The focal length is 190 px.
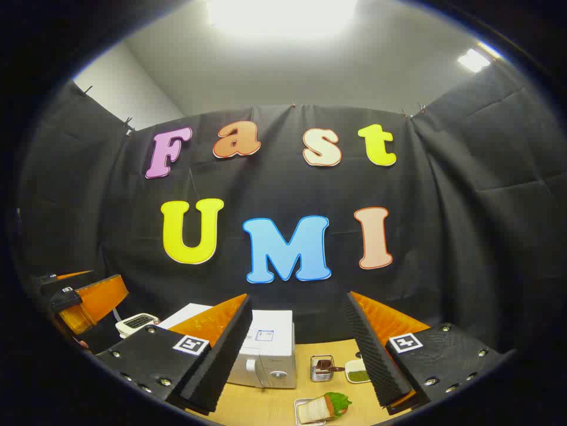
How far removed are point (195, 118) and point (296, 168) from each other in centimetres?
68.6

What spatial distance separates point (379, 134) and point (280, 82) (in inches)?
56.09

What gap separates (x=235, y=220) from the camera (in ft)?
2.498

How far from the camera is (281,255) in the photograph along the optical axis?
0.735 m

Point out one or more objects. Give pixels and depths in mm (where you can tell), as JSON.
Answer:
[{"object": "pale wooden tabletop", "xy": [284, 408]}, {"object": "boxy white microwave oven", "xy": [267, 352], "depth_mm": 336}]

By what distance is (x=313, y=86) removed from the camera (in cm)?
158.1

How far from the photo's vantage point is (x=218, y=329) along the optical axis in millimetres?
87

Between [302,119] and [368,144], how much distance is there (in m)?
0.367

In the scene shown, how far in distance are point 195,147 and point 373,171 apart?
882 mm

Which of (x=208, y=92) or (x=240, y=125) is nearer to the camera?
(x=240, y=125)

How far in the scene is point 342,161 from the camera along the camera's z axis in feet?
2.693

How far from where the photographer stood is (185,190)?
2.561 ft

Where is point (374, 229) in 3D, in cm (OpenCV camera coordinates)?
(39.6, 8.0, 75.4)

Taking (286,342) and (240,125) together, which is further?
(240,125)

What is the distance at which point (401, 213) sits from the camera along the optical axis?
2.510 ft

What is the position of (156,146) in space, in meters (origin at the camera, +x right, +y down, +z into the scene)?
(-0.720, -0.421, 0.820)

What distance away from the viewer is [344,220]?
2.507 ft

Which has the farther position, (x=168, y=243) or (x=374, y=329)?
(x=168, y=243)
